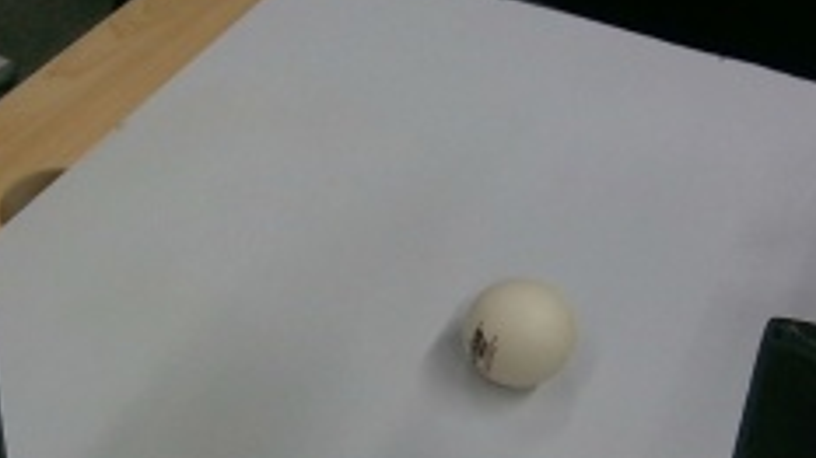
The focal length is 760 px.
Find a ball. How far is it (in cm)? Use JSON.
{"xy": [520, 330], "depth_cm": 26.5}
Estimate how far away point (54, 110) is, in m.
0.44
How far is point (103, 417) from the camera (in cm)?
29.1
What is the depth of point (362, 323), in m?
0.31
